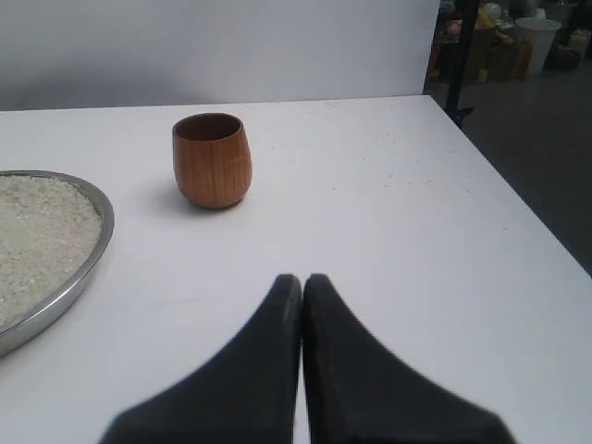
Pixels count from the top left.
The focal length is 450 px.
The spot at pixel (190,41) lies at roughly 66 centimetres from the camera.
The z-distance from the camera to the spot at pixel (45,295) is 33 centimetres.
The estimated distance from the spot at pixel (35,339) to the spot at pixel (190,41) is 47 centimetres.
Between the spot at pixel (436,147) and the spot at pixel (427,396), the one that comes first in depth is the spot at pixel (427,396).
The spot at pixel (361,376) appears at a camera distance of 7 centimetres.
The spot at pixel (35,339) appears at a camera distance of 32 centimetres.
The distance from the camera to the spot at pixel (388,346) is 32 centimetres.
